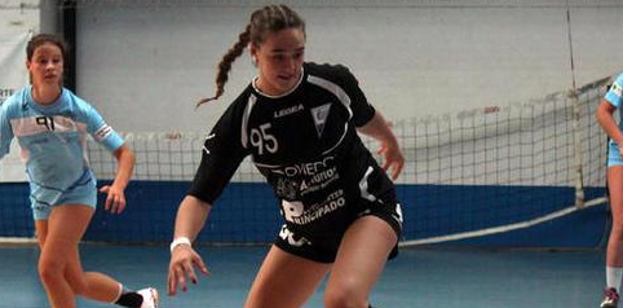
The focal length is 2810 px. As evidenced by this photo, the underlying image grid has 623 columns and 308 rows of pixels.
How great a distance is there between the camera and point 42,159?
15428 millimetres

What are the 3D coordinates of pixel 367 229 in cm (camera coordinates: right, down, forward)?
(22, 29, 1092)

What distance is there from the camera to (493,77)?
95.9 feet

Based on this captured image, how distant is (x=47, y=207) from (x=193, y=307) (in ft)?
15.0

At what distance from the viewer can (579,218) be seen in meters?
29.0

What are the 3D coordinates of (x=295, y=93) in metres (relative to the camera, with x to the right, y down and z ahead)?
(-0.06, -0.23, 10.80)

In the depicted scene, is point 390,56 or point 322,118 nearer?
point 322,118

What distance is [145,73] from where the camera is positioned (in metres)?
30.2

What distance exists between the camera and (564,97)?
2867 cm

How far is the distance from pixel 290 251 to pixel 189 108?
19185 millimetres

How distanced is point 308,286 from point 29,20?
735 inches

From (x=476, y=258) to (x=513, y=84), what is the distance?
8.28ft

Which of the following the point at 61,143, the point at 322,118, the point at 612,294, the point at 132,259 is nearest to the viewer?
the point at 322,118

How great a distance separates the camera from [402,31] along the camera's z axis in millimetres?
29381

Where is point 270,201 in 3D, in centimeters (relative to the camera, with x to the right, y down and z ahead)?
(-43, 50, 2990)

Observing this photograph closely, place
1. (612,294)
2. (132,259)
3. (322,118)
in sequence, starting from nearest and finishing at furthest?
(322,118) → (612,294) → (132,259)

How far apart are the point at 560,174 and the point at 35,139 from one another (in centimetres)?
1417

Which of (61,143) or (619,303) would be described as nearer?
(61,143)

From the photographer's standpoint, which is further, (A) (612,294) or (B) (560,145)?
(B) (560,145)

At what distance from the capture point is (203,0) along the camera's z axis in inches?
1177

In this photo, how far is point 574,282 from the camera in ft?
76.4

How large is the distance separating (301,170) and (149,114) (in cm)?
1945

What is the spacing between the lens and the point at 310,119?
10.8 m
